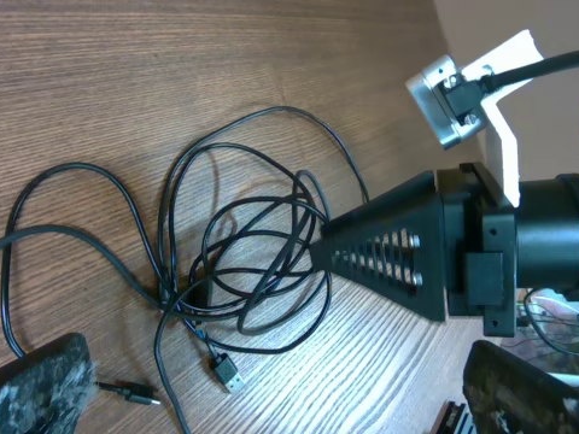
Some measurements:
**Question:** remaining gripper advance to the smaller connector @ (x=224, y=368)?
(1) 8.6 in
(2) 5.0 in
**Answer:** (2) 5.0 in

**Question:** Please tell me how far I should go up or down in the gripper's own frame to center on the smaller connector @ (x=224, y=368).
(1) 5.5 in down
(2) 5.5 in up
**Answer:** (1) 5.5 in down

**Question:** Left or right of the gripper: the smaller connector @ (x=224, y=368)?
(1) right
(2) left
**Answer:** (2) left

